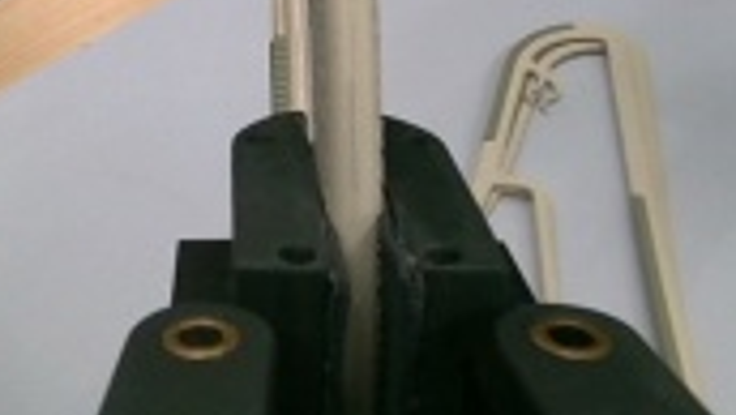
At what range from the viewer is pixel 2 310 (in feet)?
1.301

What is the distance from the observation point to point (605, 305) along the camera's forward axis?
0.444 m

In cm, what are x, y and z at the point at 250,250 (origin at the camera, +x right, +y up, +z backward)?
(-1.1, -0.4, -8.2)

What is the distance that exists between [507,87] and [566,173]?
64 mm

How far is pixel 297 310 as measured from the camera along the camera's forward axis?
8.0cm

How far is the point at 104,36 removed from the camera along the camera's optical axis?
1.718 ft

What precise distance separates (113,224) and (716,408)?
0.905 feet

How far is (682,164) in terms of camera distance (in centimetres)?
51.2

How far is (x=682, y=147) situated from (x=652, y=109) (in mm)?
30

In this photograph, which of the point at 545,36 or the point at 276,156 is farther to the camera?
the point at 545,36

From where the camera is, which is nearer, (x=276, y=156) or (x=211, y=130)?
(x=276, y=156)

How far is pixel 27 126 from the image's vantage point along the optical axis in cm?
47.1

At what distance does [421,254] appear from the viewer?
84 mm

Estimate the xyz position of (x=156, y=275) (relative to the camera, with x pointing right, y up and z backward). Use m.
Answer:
(-0.098, -0.031, -0.421)

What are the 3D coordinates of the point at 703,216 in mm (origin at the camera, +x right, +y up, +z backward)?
(163, -3, -489)

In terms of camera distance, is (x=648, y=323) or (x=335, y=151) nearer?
(x=335, y=151)

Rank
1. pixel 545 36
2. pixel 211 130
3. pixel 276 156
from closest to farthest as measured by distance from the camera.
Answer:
1. pixel 276 156
2. pixel 211 130
3. pixel 545 36

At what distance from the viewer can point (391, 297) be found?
0.285 feet

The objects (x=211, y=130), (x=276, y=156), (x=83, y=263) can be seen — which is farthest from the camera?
(x=211, y=130)

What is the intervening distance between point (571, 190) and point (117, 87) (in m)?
0.246

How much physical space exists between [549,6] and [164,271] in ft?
1.017

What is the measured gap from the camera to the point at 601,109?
0.535 meters

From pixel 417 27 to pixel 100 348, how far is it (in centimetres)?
28.1
